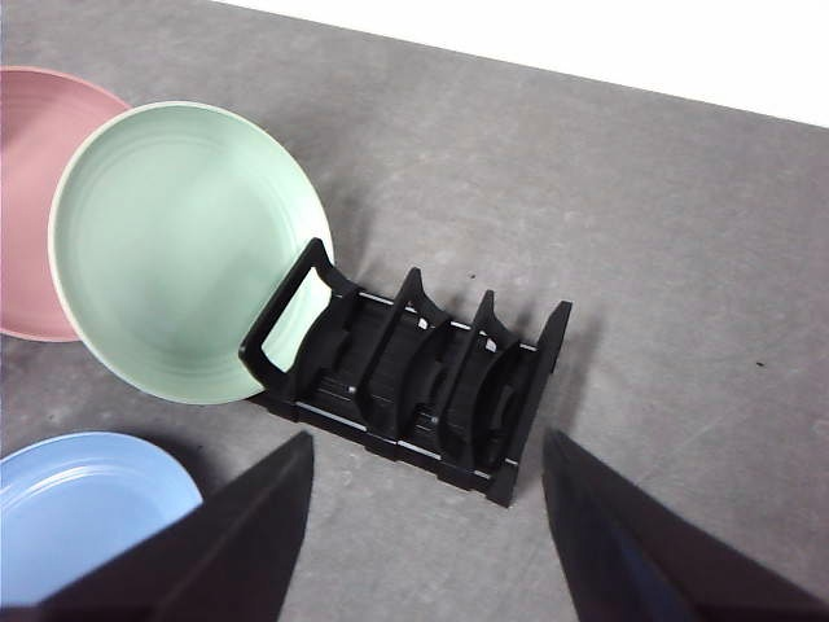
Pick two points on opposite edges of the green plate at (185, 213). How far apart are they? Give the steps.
Real span ≈ 19.2 cm
Edge pixels: (115, 372), (244, 121)
Span in pixels = √((244 − 115)² + (372 − 121)²) = 282 px
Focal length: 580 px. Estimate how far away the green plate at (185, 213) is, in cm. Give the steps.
Depth = focal length × real span / span in pixels = 580 × 19.2 / 282 = 39.5 cm
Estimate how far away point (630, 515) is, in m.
0.085
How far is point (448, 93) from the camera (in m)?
0.628
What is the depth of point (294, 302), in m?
0.445
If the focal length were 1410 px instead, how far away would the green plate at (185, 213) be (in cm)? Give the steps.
Depth = focal length × real span / span in pixels = 1410 × 19.2 / 282 = 96.0 cm
